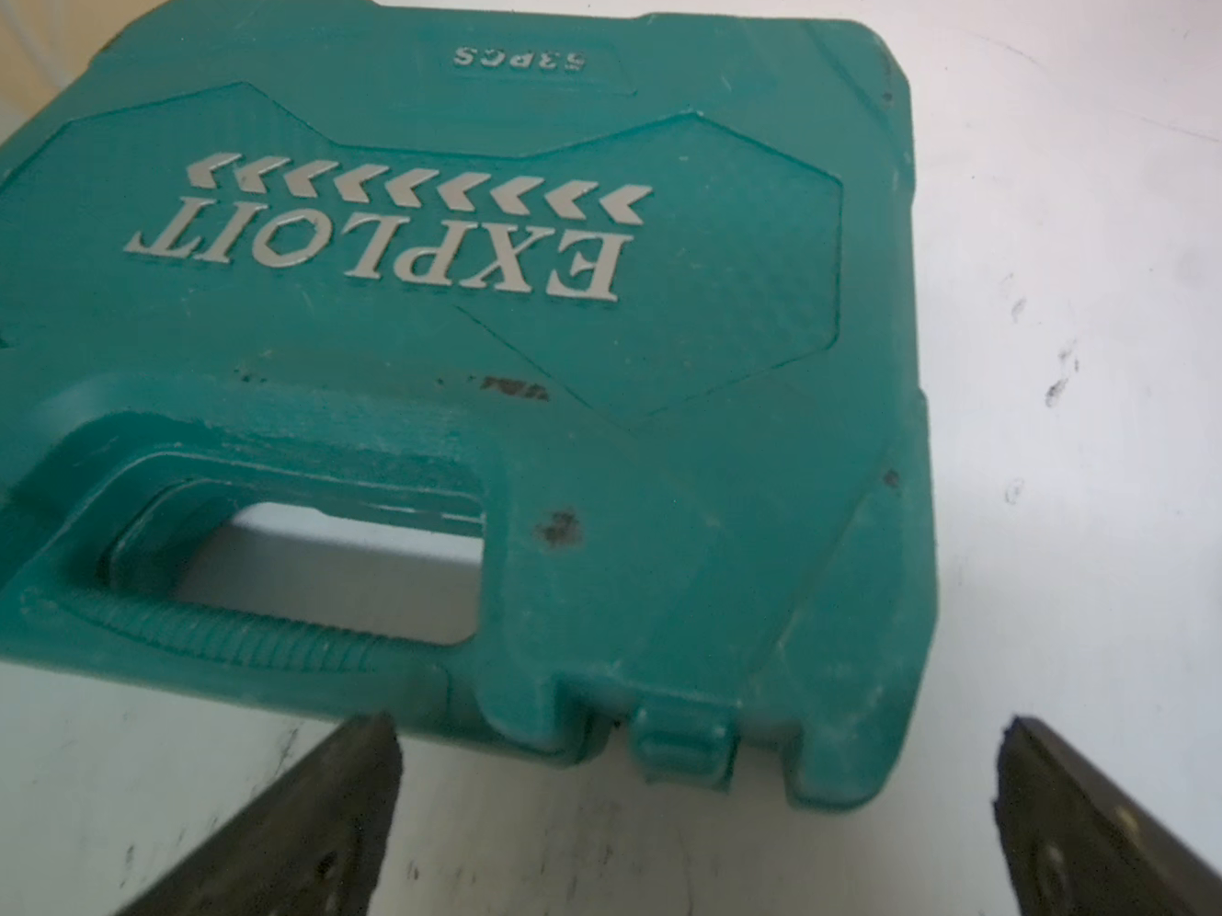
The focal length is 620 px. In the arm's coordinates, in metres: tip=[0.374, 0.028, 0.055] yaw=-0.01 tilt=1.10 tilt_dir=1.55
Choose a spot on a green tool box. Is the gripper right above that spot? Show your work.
Green tool box: pixel (387, 280)
Where the gripper would land: (694, 747)
Offset right in the picture: about -0.067 m
Offset up in the picture: about 0.084 m
Picture right, in the arm's axes = (cos(yaw), sin(yaw)) = (cos(-0.01), sin(-0.01)) = (1.000, -0.010)
Picture up, in the arm's axes = (-sin(yaw), cos(yaw)) = (0.010, 1.000)
Move = offset right * picture right + offset up * picture up = -0.067 * (1.000, -0.010) + 0.084 * (0.010, 1.000) = (-0.066, 0.085) m
Goal = tip + move = (0.374, 0.028) + (-0.066, 0.085) = (0.308, 0.113) m
Length of the move = sqrt((-0.066)^2 + 0.085^2) = 0.108 m
Lined up (within 0.02 m)? 0.108 >= 0.02, so no
